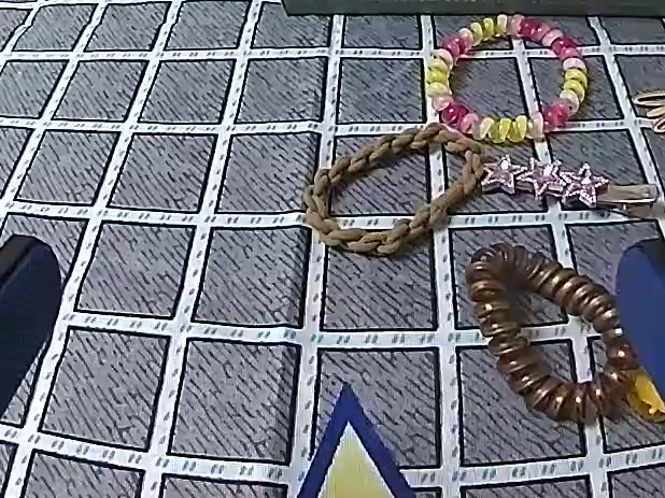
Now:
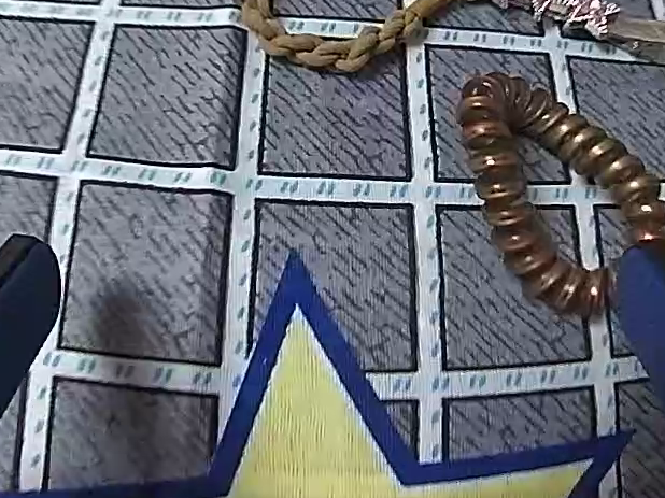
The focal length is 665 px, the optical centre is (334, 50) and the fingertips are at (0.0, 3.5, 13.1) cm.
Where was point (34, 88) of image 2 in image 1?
[151, 274]
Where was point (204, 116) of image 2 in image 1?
[279, 291]
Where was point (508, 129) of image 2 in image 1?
[504, 284]
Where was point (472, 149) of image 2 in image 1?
[477, 300]
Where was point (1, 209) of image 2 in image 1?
[127, 358]
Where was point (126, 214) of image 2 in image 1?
[221, 361]
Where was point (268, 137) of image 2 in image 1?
[327, 305]
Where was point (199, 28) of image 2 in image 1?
[275, 228]
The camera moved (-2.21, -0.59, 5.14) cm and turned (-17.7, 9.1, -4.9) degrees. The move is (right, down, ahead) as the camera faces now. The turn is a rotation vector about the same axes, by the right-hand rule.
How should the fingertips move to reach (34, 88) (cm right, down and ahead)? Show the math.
Same point in image 1: (151, 274)
Lens distortion: too large to triangulate
Depth ≈ 15.3 cm
Right of the camera ≈ -7.4 cm
Down from the camera ≈ 0.9 cm
Offset = (right, down, depth) - fingertips = (-7.4, 0.9, 15.3) - (0.0, 3.5, 13.1) = (-7.4, -2.6, 2.2) cm
Between the fingers? no
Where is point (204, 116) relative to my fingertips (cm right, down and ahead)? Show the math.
Same point in image 1: (279, 291)
Lens distortion: too large to triangulate
Depth ≈ 15.1 cm
Right of the camera = (x - centre x) * depth / focal length = (204 - 334) * 15.1 / 665 = -3.0 cm
Down from the camera = (y - centre y) * depth / focal length = (116 - 50) * 15.1 / 665 = 1.5 cm
Offset = (right, down, depth) - fingertips = (-3.0, 1.5, 15.1) - (0.0, 3.5, 13.1) = (-3.0, -2.0, 2.0) cm
Between the fingers? no
